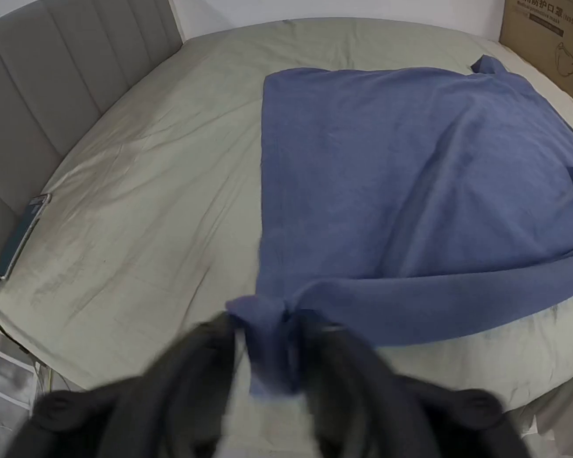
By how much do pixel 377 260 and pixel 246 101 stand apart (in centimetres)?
30.9

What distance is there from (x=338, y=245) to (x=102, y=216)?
26.7cm

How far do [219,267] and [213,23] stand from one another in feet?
3.546

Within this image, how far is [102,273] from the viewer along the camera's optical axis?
0.201 metres

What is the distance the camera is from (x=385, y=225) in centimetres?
20.5

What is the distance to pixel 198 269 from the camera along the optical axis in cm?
19.8

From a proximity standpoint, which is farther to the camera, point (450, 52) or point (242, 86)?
point (450, 52)

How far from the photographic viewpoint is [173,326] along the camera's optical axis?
0.561ft

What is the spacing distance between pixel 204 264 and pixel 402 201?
185mm

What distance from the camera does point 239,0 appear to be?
2.296ft

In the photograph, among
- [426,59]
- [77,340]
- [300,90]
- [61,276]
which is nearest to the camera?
[77,340]

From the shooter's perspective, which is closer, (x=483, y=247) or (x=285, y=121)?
(x=483, y=247)

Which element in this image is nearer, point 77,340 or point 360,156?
point 77,340

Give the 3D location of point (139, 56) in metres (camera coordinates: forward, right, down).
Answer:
(0.542, -0.435, -0.515)

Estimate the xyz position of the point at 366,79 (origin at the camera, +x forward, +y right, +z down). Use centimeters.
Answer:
(36.3, 14.2, -25.1)

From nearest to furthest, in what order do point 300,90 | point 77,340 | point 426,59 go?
point 77,340 < point 300,90 < point 426,59

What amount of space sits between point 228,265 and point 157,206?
116 millimetres

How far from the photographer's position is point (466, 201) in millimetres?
209

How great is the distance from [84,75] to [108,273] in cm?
51.1

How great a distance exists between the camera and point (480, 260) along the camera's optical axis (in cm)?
17.8

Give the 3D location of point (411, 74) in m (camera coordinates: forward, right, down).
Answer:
(0.349, 0.227, -0.264)

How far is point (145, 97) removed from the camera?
1.461 feet
